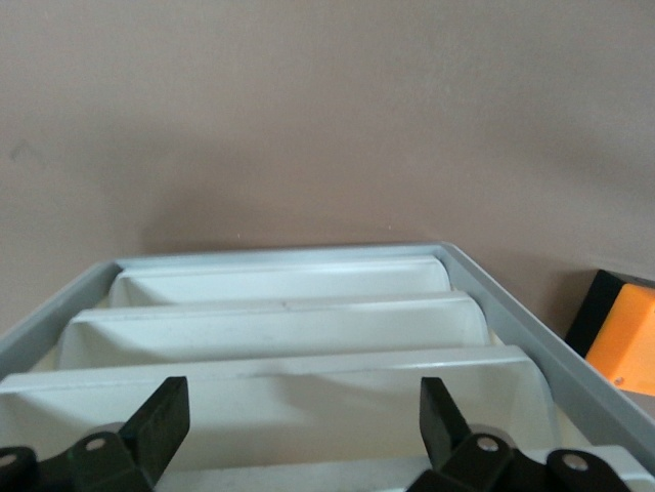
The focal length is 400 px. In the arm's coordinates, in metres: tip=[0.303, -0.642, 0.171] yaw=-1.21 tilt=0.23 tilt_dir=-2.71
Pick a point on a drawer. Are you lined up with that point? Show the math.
Drawer: pixel (276, 395)
Going straight down, the gripper lands at: (305, 400)
Gap right in the image ≈ -0.015 m
Gap up in the image ≈ -0.015 m
Image right, in the arm's axes = (cos(yaw), sin(yaw)) = (cos(-1.21), sin(-1.21)) = (0.353, -0.936)
Image up, in the arm's axes = (-sin(yaw), cos(yaw)) = (0.936, 0.353)
Move = gap right × image right + gap up × image up = -0.015 × (0.353, -0.936) + (-0.015) × (0.936, 0.353) = (-0.019, 0.009) m
Target = tip + move = (0.303, -0.642) + (-0.019, 0.009) = (0.284, -0.633) m
Length of the move = √((-0.019)² + 0.009²) = 0.021 m
Lined up (within 0.02 m)? 0.021 ≥ 0.02, so no
